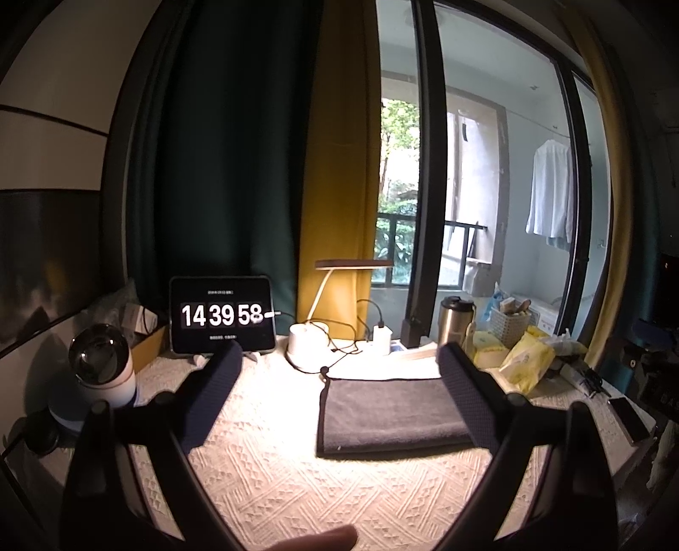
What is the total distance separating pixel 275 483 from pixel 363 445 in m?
0.136

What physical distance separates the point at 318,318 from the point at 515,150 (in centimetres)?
256.8

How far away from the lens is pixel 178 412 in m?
0.064

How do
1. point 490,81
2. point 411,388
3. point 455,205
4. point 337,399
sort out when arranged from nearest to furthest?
point 337,399 < point 411,388 < point 490,81 < point 455,205

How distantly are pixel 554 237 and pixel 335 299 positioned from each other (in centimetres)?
184.5

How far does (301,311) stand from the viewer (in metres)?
0.641

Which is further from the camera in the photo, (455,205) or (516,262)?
(455,205)

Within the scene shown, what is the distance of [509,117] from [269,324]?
2.866 meters

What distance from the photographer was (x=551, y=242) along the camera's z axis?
61.62 inches

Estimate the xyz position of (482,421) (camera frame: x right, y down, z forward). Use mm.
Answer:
(50, 50, 68)

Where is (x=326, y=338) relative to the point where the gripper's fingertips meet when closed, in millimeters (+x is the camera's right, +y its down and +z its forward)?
(-25, 117, 470)

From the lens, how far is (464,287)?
235.8 centimetres

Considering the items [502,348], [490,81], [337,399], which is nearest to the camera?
[337,399]

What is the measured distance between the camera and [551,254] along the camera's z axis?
6.283 feet

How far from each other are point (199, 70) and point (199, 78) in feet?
0.103

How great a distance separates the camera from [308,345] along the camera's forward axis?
573 mm

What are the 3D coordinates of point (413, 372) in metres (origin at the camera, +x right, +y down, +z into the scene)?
(0.175, 0.225, 0.549)

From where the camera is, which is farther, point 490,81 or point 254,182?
point 490,81

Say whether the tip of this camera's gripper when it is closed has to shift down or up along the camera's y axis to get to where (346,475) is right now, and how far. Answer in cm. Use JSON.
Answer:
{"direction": "down", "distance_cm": 23.8}

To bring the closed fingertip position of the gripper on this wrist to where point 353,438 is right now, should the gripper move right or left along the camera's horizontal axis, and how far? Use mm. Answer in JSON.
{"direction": "right", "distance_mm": 24}

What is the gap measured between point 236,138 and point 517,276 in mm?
2688

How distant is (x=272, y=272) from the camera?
2.060 feet

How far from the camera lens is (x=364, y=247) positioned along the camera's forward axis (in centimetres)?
60.2

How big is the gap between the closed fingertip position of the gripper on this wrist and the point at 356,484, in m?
0.275

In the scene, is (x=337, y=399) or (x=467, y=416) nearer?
(x=467, y=416)

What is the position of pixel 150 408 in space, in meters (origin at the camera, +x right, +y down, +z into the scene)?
(-0.063, 0.046, 0.063)

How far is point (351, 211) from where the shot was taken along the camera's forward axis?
0.563 metres
